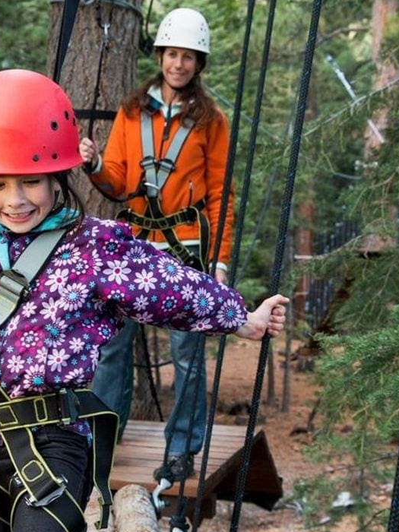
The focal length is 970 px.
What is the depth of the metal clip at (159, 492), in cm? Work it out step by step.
Edge pixels: (167, 479), (157, 512)
True size: about 12.9 cm
Size in pixels = sqrt((167 - 157)^2 + (512 - 479)^2) = 34 px
Distance from the camera = focal length * true size / size in pixels = 970 * 12.9 / 34 = 368.0 cm
